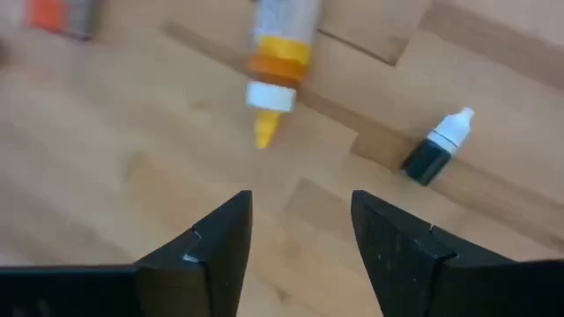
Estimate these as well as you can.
(1) For my lab report, what is the width of the white cap at <270, 97>? (in centimeters)
Solution: The white cap at <270, 97> is roughly 1.5 centimetres across.
(2) For my lab report, what is the width of the bottle at <435, 150>? (in centimeters)
Solution: The bottle at <435, 150> is roughly 1.8 centimetres across.
(3) Looking at this photo, what's the depth of the bottle at <435, 150>? (in centimeters)
Solution: In camera coordinates, the bottle at <435, 150> has a depth of 16.2 centimetres.
(4) How far is the white cap at <270, 97> from where the picture was taken? (in centimeters)
Solution: From the viewpoint of this photo, the white cap at <270, 97> is 17.3 centimetres away.
(5) For the log: distance between the white cap at <270, 97> and the bottle at <435, 150>? (in centimeters)
Solution: Going straight from the white cap at <270, 97> to the bottle at <435, 150> covers 10.0 centimetres.
